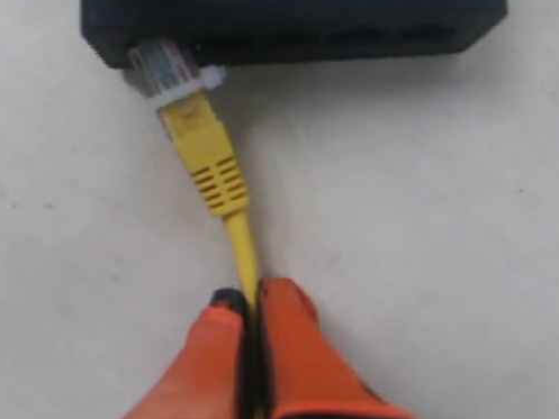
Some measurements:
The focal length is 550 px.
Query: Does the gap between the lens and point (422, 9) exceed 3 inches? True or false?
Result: True.
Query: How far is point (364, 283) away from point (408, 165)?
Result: 1.2 inches.
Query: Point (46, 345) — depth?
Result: 5.0 inches.
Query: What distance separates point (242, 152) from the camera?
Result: 5.1 inches.
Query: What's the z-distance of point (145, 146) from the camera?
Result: 5.0 inches.
